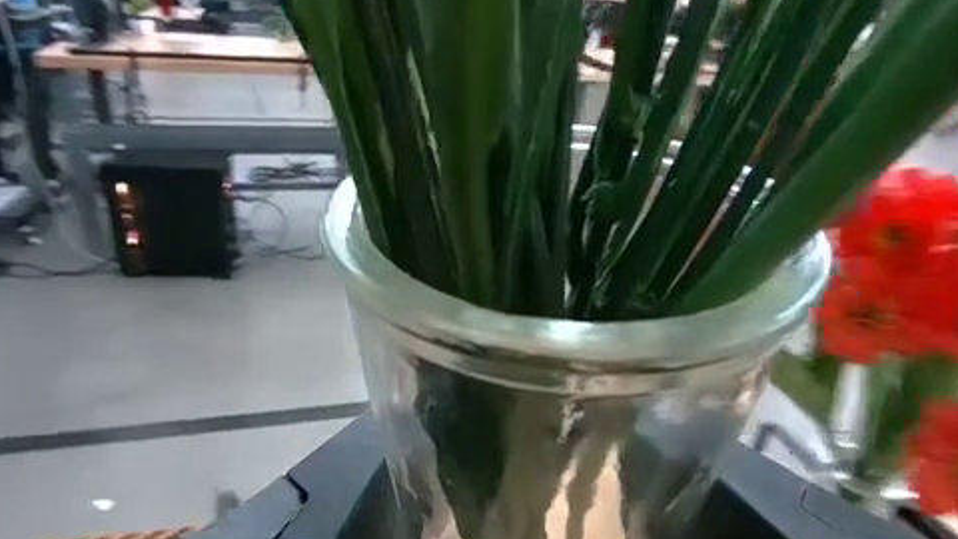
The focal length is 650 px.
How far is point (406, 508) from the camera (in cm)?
8.1
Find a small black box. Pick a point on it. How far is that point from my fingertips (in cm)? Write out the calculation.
Where the fingertips would meet: pixel (537, 434), depth: about 11.0 cm
Small black box: pixel (168, 196), depth: about 265.6 cm
Ahead = object depth - fingertip depth = 265.6 - 11.0 = 254.6 cm
Right of the fingertips: about -128.5 cm
Down from the fingertips: about -53.3 cm
Total distance = sqrt(ahead^2 + right^2 + down^2) = sqrt(254.6^2 + (-128.5)^2 + (-53.3)^2) = 290.1 cm
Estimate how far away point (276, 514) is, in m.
0.066
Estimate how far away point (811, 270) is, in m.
0.066
